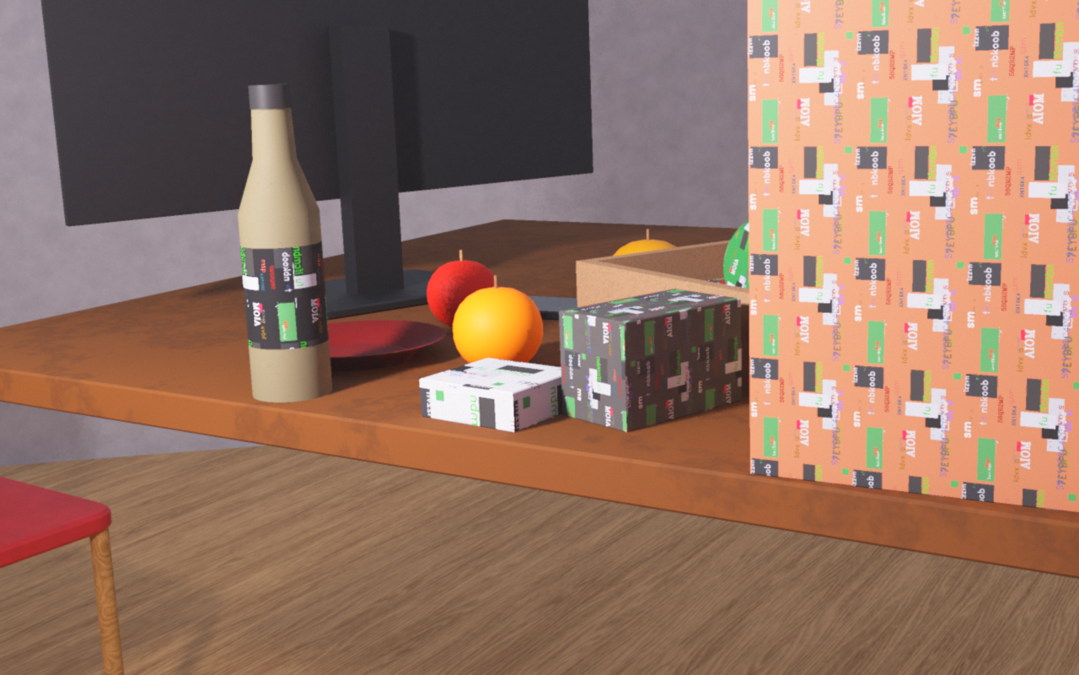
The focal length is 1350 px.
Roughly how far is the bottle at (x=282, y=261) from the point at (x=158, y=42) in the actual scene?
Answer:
39 centimeters
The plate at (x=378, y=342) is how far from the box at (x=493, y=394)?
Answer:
30 centimeters
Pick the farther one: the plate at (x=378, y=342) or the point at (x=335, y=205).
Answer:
the point at (x=335, y=205)
